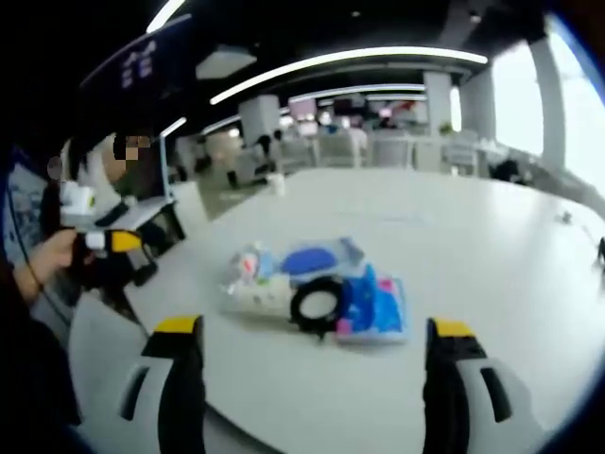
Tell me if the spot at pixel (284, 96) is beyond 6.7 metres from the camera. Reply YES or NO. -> NO
